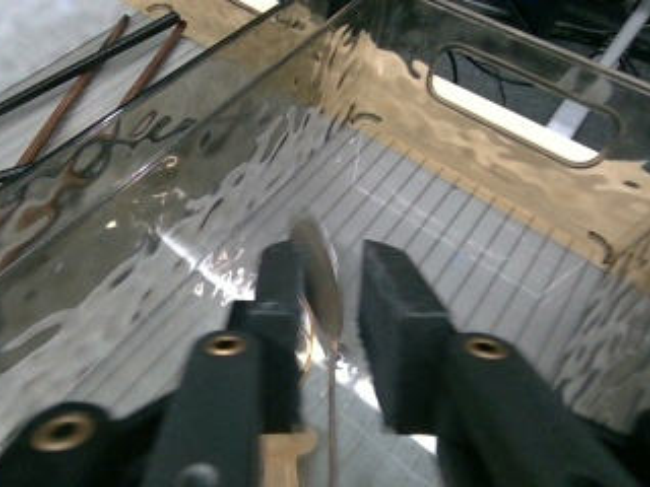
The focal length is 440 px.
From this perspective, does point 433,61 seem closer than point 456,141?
Yes

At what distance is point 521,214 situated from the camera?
0.23 m

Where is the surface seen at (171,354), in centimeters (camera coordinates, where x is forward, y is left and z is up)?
(18.0, 6.4, -4.6)

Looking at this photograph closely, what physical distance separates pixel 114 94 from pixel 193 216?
0.13m

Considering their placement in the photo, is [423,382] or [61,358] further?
[61,358]

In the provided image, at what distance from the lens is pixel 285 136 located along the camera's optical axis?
8.08 inches

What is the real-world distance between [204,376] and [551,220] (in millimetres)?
212

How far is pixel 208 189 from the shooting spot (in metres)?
0.17

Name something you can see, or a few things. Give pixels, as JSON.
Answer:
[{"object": "spoon", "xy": [319, 279]}]

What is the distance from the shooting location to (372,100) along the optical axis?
246 millimetres

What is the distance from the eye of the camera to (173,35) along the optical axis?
28.0 cm

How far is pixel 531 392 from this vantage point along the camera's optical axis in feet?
0.20

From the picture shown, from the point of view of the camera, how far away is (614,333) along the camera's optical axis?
0.17m

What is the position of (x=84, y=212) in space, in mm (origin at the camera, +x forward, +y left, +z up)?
(126, 72, 9)

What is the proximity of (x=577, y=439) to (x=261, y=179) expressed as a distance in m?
0.17

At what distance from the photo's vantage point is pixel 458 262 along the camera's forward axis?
212mm

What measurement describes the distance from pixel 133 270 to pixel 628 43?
4.955 ft

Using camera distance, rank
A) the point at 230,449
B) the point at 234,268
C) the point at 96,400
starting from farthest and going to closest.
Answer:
the point at 234,268 > the point at 96,400 > the point at 230,449
